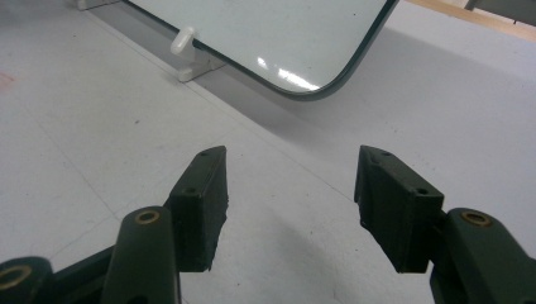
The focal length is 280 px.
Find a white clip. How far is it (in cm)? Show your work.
Position in the image: (204, 61)
Edge pixels: (183, 30), (202, 74)
Apparent size = √((202 - 183)² + (74 - 30)²) = 48 px
Real size ≈ 3.6 cm
Distance from the camera = focal length × real size / apparent size = 280 × 3.6 / 48 = 21.0 cm
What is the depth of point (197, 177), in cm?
7.9
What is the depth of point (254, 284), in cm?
12.6
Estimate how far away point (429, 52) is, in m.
0.27
